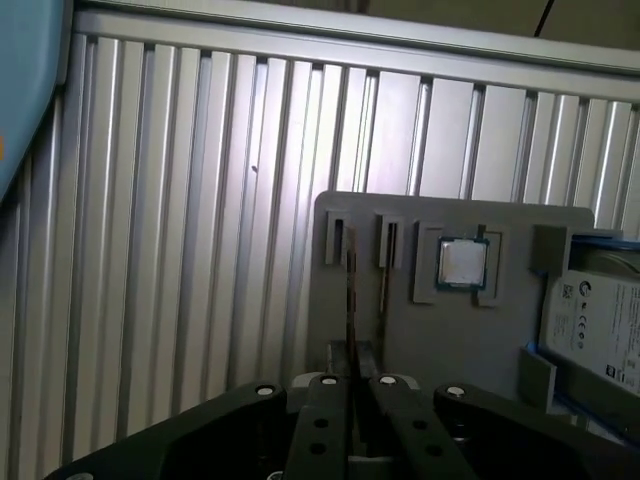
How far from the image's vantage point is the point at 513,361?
291mm

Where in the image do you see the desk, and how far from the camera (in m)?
(201, 200), 0.285 m

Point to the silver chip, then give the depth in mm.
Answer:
[462,262], 272 mm

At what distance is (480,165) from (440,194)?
0.04m

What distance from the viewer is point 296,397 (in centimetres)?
11.5

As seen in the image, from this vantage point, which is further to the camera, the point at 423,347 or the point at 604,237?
the point at 423,347

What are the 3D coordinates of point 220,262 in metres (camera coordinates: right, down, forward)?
(-0.073, 0.013, 0.289)

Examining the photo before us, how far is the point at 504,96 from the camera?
0.28 meters

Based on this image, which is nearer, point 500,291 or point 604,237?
point 604,237

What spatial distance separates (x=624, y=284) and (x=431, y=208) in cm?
11.9

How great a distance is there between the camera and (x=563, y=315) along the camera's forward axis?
26.1 centimetres

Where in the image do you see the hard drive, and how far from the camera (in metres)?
(600, 311), 0.230 metres

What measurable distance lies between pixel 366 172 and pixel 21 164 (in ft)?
0.77

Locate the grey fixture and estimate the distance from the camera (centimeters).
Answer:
[400,331], 28.7 centimeters

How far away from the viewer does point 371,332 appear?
28.7cm

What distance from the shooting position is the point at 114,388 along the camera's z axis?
296 mm

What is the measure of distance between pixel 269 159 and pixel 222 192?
4.1 cm

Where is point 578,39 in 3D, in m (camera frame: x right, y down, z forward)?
(0.186, -0.148, 0.282)

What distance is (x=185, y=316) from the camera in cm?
29.2

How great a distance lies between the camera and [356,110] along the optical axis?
0.924 feet
